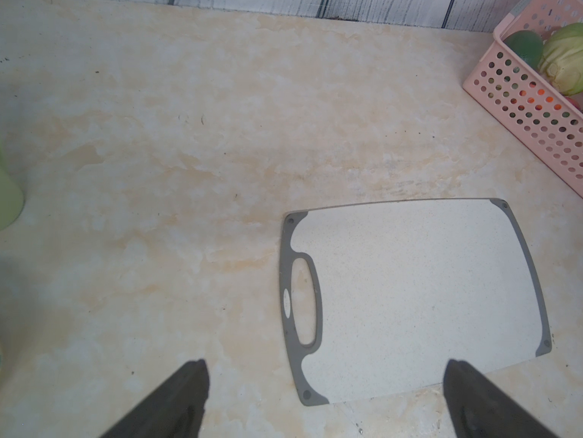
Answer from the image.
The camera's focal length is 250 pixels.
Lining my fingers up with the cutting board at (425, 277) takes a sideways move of fourteen centimetres right.
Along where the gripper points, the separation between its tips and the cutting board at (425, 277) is nineteen centimetres.
